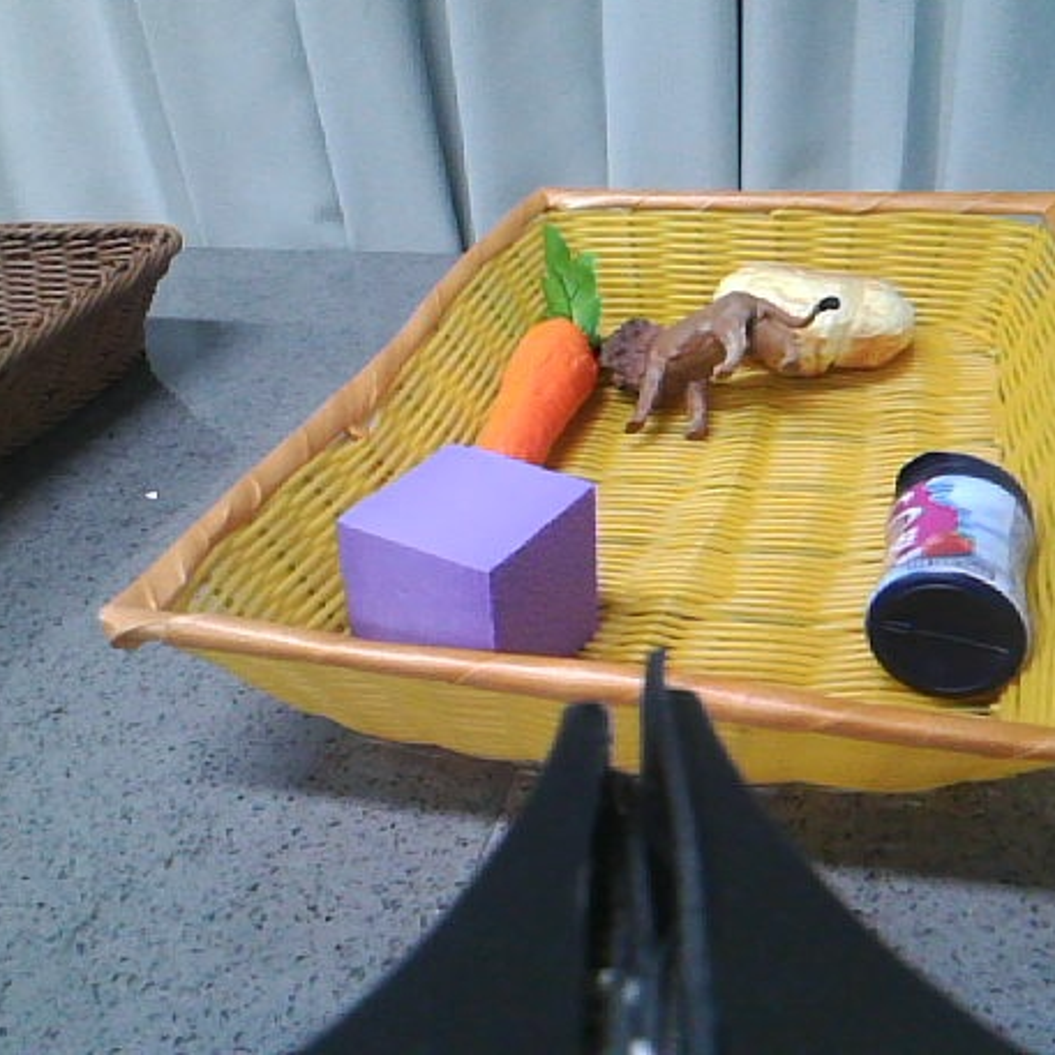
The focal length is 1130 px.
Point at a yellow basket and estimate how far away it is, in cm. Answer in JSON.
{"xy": [742, 536], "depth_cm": 44.8}
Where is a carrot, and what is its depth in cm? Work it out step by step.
Pixel: (552, 372)
Endpoints: (522, 338), (597, 362)
Span in pixels = √((597 - 522)² + (362 - 338)²) = 79 px
True span ≈ 3.6 cm
Depth = focal length × true span / span in pixels = 1130 × 3.6 / 79 = 51.5 cm
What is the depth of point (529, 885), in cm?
7.9
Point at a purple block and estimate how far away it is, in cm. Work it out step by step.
Pixel: (469, 552)
Endpoints: (339, 541), (595, 555)
Span in pixels = √((595 - 339)² + (555 - 541)²) = 256 px
True span ≈ 8.2 cm
Depth = focal length × true span / span in pixels = 1130 × 8.2 / 256 = 36.2 cm
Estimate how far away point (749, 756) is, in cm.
30.8
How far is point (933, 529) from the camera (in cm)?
36.2
